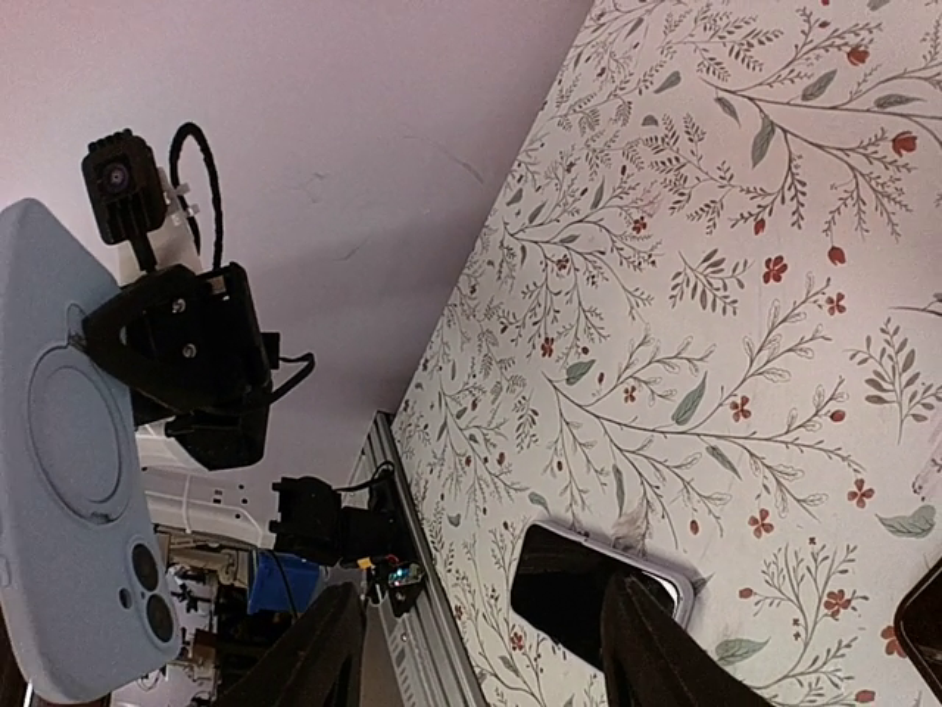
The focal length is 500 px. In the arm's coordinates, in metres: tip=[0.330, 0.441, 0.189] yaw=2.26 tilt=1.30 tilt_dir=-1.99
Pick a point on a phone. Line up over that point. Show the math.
Phone: pixel (564, 573)
Spot straight below the gripper: (823, 581)
Gap right in the image ≈ -0.164 m
Gap up in the image ≈ 0.042 m
Image right, in the arm's axes = (cos(yaw), sin(yaw)) = (cos(2.26), sin(2.26)) = (-0.636, 0.772)
Image up, in the arm's axes = (-sin(yaw), cos(yaw)) = (-0.772, -0.636)
Move = gap right × image right + gap up × image up = -0.164 × (-0.636, 0.772) + 0.042 × (-0.772, -0.636) = (0.072, -0.153) m
Target = tip + move = (0.330, 0.441) + (0.072, -0.153) = (0.402, 0.288) m
Length of the move = √(0.072² + (-0.153)²) = 0.169 m
Lined up before the move (within 0.02 m)? 0.169 ≥ 0.02, so no
